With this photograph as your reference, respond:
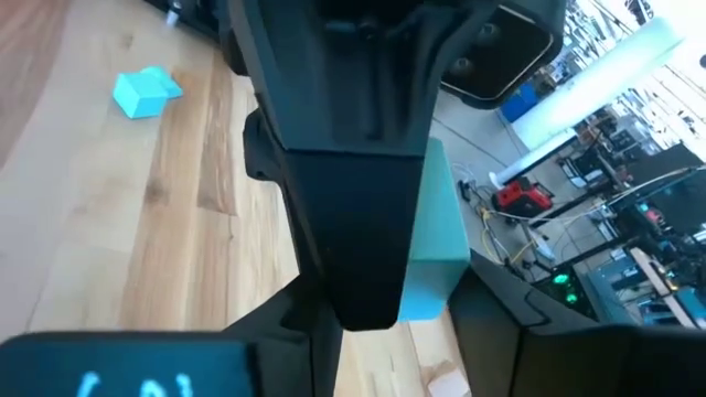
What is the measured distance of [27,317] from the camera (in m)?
0.210

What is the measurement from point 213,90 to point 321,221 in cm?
43.4

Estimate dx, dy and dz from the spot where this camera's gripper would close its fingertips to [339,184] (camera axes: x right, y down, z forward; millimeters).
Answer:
(-14, -22, -39)

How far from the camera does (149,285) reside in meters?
0.266

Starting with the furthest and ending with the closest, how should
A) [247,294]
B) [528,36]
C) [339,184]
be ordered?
1. [247,294]
2. [528,36]
3. [339,184]

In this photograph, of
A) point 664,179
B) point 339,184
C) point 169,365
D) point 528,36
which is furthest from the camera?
point 664,179

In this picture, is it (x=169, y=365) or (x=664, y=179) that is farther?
(x=664, y=179)

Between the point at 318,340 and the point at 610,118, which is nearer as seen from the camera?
the point at 318,340

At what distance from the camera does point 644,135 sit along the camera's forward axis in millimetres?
3249

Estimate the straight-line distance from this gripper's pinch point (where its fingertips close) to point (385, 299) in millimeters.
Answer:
33

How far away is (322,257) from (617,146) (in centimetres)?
412.3

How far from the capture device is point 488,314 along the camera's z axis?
7.4 centimetres

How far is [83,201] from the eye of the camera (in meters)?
0.267

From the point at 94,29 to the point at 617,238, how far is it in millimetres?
3153

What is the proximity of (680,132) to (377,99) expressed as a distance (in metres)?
4.322

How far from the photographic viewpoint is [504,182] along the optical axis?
10.581 feet

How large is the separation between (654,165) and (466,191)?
1.367m

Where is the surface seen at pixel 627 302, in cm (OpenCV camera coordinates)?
(178.5, 67.5, 232.8)

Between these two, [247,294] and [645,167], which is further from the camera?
[645,167]

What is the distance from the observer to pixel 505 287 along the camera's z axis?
2.97 inches

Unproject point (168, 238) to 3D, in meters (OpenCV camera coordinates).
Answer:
(-0.159, 0.032, 0.296)

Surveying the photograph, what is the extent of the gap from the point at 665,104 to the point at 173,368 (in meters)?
4.483

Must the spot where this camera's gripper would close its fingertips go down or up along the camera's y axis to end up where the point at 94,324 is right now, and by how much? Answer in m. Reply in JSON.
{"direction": "down", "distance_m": 0.063}

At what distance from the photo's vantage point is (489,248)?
99.23 inches

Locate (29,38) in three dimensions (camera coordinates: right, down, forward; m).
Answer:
(-0.293, -0.145, 0.314)

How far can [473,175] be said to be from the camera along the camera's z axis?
307.5 centimetres

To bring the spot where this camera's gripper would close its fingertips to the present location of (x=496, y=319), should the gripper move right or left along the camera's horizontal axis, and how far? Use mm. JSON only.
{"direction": "right", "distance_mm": 17}
